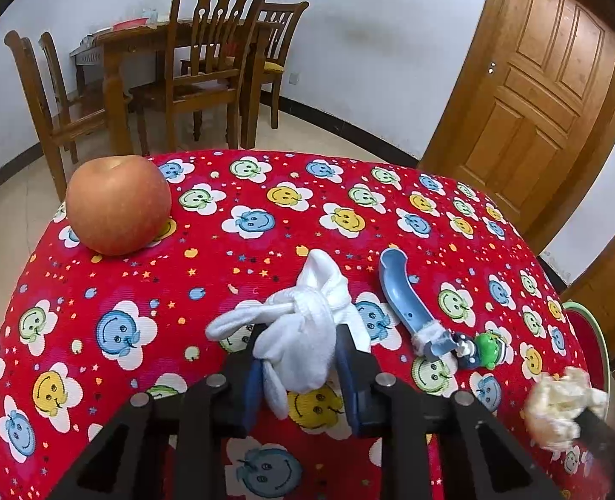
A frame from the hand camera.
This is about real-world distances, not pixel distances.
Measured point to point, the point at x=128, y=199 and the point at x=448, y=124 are 1582 mm apart.
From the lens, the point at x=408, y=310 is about 149 mm away.
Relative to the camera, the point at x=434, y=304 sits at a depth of 166 mm.
